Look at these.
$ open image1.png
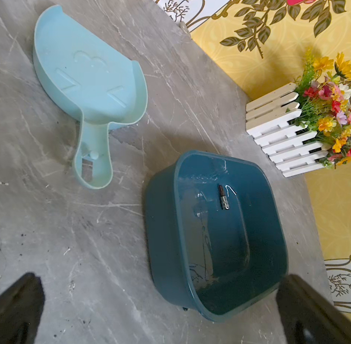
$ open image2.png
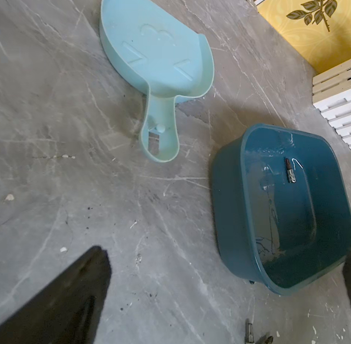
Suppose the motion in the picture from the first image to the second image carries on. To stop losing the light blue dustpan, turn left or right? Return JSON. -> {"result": "right"}
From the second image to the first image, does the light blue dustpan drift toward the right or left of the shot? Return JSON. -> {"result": "left"}
